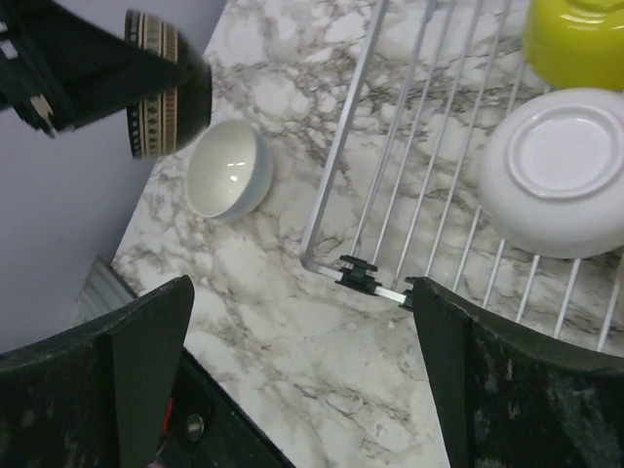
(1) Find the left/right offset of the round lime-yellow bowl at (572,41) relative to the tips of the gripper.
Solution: 17.0 centimetres right
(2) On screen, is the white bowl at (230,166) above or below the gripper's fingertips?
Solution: above
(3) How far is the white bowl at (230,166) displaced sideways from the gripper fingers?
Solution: 10.8 centimetres left
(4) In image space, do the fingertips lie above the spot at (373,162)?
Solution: no
